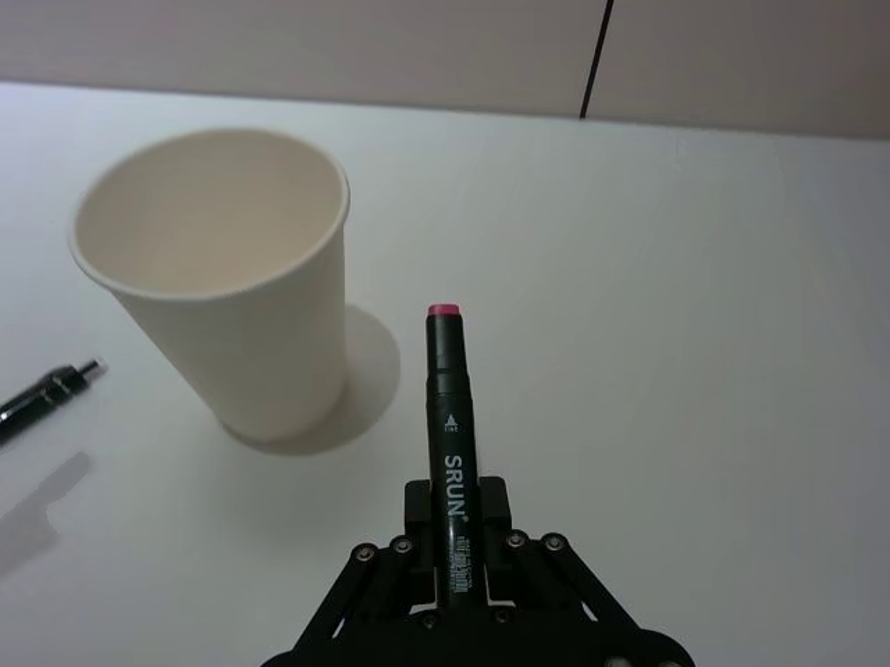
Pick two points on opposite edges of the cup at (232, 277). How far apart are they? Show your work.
Real span: about 8.8 cm
Opposite edges: (158, 346), (344, 175)
Span in the image = sqrt((344 - 158)^2 + (346 - 175)^2) = 253 px
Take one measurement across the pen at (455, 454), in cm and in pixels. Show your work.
Real span: about 1.4 cm
Opposite edges: (429, 457), (475, 453)
Span in the image = sqrt((475 - 429)^2 + (457 - 453)^2) = 46 px
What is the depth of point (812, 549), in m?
0.24
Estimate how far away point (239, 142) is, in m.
0.21
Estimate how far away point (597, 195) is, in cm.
38.4
